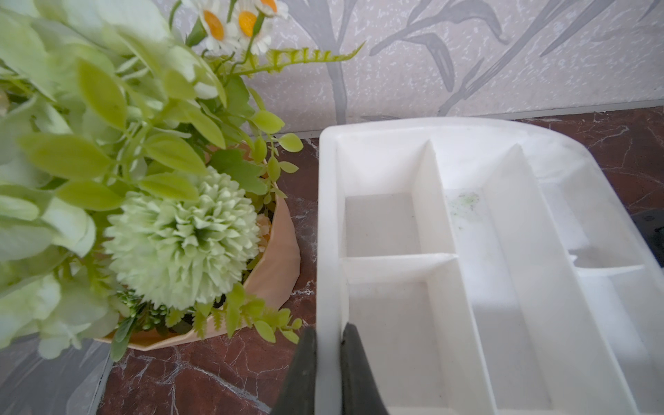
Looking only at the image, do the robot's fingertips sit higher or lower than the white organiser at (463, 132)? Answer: lower
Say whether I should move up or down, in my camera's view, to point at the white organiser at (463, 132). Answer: up
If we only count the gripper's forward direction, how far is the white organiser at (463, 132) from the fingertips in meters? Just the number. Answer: 0.070
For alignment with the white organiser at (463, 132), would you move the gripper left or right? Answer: right
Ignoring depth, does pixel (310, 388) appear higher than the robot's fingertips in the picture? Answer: no
